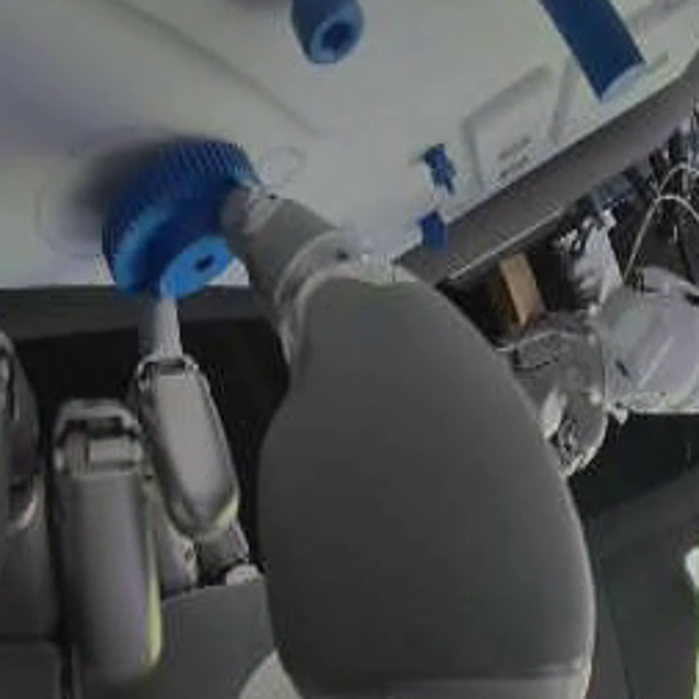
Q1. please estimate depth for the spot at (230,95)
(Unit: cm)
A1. About 9.9 cm

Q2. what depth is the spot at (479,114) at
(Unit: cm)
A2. About 18.1 cm

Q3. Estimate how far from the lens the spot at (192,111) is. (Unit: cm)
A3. About 9.6 cm

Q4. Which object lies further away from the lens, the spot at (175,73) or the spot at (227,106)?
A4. The spot at (227,106)

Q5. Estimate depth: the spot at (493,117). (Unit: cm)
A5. About 18.1 cm

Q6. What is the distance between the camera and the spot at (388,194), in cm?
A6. About 22.7 cm

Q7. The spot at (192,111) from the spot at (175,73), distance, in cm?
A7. About 1.6 cm

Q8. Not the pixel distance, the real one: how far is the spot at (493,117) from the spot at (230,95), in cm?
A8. About 14.3 cm

